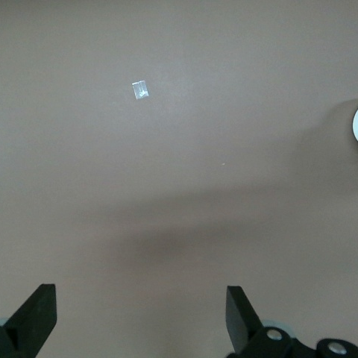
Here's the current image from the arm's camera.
How far forward until the jaws are level with the tiny pale scrap at (140, 89)? No need to be exact.
To be level with the tiny pale scrap at (140, 89), the gripper must still advance 0.39 m.

Give the horizontal offset in the image from the fingertips to the tiny pale scrap at (140, 89). No need to be exact.
The horizontal offset in the image from the tool tip to the tiny pale scrap at (140, 89) is 0.03 m left.

In the wrist cam view, is the tiny pale scrap at (140, 89) up or down from where the gripper points, and by how much? No need to be exact.
Measured in the wrist cam image, the tiny pale scrap at (140, 89)'s vertical distance from the end effector's aim line is 0.20 m up.

